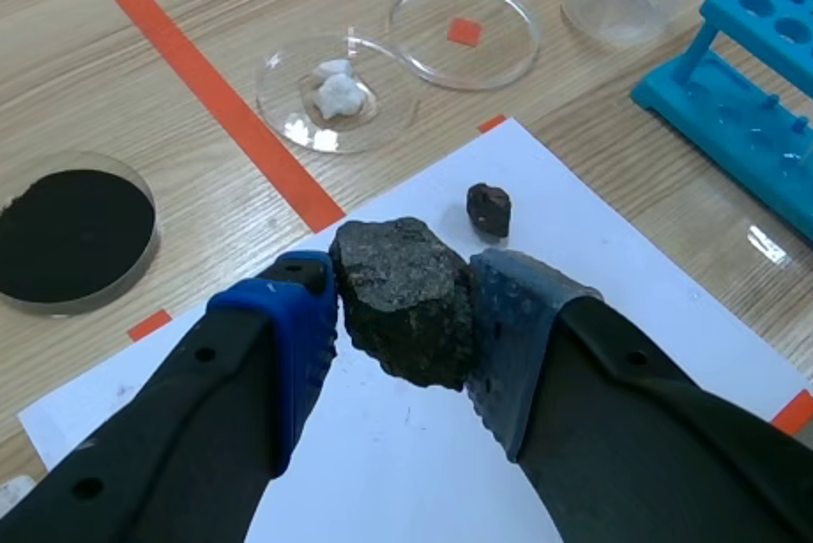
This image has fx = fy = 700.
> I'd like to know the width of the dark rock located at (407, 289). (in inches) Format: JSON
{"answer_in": 1.1}
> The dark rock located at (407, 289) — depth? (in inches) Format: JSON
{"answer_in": 5.7}
